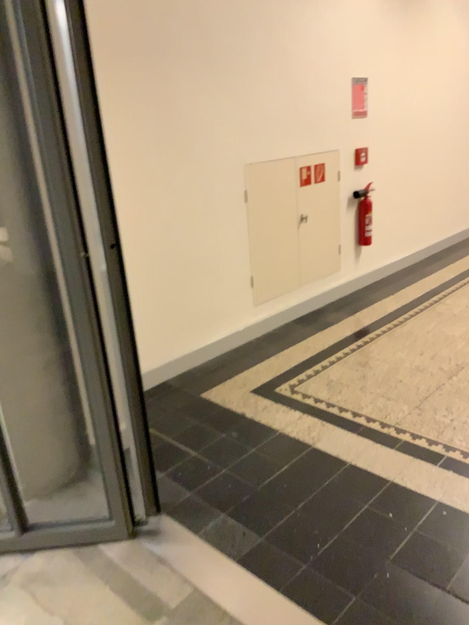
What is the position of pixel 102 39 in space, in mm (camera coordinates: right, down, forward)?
(-648, -1320, 2598)

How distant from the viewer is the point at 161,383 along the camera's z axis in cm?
321

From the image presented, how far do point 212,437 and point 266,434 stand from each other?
0.27 m

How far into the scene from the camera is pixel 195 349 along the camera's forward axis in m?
3.47

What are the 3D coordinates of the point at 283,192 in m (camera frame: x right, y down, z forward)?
(0.36, -0.82, 3.83)

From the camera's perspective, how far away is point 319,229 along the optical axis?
425 centimetres

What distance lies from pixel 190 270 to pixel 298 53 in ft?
5.72

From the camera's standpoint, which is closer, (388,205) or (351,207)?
(351,207)

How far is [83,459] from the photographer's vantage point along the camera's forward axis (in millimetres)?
2178

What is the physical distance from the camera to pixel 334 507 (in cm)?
206

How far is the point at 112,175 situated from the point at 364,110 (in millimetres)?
2486

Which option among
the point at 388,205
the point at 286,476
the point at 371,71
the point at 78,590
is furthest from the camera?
the point at 388,205

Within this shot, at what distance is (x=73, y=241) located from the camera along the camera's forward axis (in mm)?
1656

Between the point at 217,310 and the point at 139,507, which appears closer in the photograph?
the point at 139,507

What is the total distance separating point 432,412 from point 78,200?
1975 millimetres

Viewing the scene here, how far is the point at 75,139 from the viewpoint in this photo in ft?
5.40

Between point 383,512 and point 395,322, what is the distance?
208cm

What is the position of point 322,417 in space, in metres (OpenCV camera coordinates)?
(0.46, 0.58, 2.72)

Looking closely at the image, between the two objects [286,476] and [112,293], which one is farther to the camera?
[286,476]

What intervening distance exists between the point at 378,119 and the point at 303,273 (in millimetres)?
1581

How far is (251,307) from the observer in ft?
12.5

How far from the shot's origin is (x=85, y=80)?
2.15 m

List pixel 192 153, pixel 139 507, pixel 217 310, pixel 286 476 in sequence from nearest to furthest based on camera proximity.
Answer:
pixel 139 507
pixel 286 476
pixel 192 153
pixel 217 310
